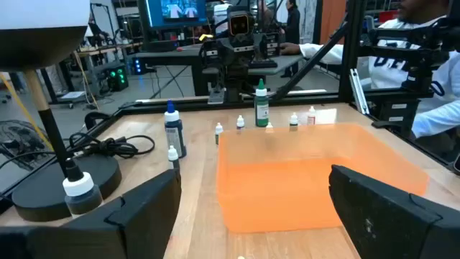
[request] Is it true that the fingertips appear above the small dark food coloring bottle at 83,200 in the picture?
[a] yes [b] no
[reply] a
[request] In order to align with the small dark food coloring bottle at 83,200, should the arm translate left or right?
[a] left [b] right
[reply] a
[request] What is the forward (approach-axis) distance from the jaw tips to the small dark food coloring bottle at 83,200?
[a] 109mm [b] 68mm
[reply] a
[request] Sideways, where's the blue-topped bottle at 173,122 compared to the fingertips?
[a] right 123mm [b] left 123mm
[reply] b
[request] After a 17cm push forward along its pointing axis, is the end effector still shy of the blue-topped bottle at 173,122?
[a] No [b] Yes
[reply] b
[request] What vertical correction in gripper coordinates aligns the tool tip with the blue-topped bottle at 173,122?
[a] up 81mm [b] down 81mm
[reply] b
